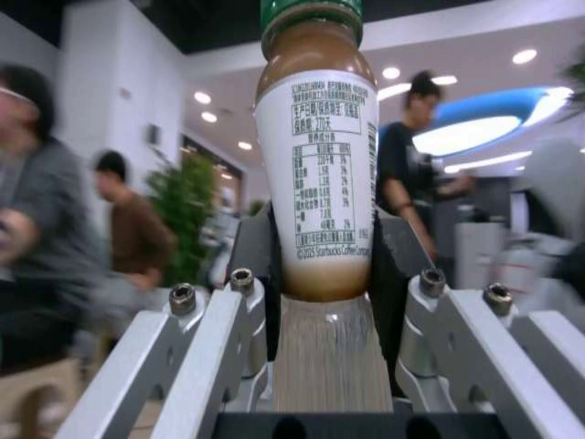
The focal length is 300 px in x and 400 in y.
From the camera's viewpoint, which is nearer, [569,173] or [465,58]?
[569,173]

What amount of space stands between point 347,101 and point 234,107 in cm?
509.4

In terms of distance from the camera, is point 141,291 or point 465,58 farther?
point 465,58

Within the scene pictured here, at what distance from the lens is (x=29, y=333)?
3.034 feet

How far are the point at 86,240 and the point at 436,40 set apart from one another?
3.77 metres

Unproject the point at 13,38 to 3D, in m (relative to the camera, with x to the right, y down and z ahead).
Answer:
(-3.091, -1.496, 3.241)

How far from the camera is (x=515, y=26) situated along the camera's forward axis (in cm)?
320.8

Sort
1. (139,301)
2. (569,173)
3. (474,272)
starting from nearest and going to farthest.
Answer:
1. (569,173)
2. (139,301)
3. (474,272)

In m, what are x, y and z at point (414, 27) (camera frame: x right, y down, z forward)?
(1.429, -1.717, 3.501)

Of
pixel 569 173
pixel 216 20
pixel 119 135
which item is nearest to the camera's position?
pixel 569 173

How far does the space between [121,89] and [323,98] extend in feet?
12.70

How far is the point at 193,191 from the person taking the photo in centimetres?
340.5

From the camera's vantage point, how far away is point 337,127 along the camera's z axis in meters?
0.10

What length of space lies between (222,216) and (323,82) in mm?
3562

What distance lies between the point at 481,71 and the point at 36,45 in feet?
17.83

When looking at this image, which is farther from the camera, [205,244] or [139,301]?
[205,244]

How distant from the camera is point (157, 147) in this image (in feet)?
12.30

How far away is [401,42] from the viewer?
11.658ft

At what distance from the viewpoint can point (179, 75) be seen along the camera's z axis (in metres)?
4.17

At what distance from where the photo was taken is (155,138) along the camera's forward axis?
3713 mm

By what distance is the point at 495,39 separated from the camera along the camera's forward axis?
3.36 m

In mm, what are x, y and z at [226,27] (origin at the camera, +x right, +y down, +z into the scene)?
(-928, -1982, 4030)

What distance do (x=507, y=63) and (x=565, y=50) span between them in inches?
20.84
